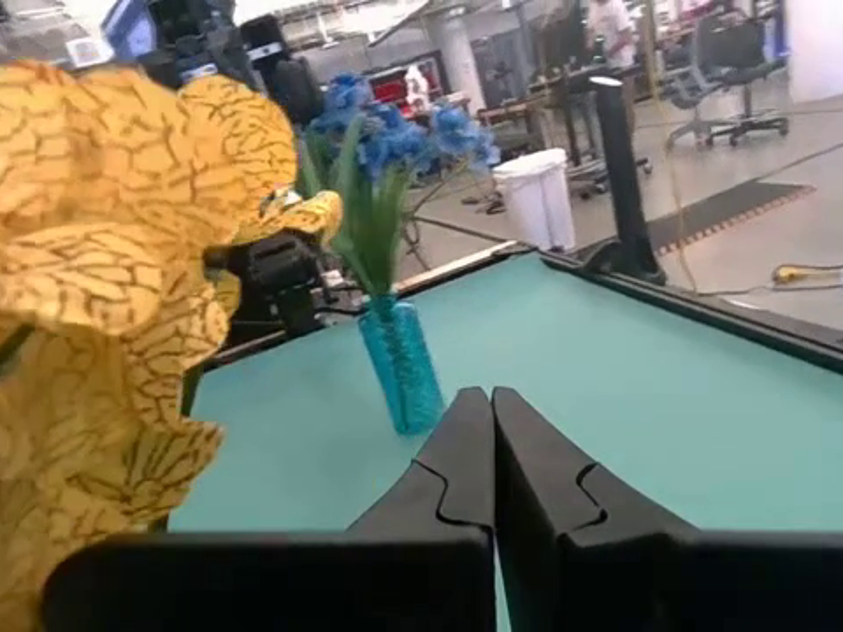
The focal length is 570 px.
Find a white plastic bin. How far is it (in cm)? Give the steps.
Position in the image: (531, 183)
Edges: (506, 205), (569, 198)
Apparent size = √((569 - 506)² + (205 - 198)²) = 63 px
Actual size ≈ 38.6 cm
Depth = focal length · actual size / apparent size = 570 · 38.6 / 63 = 349.2 cm
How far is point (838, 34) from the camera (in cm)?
406.4
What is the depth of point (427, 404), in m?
0.534
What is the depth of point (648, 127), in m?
4.640
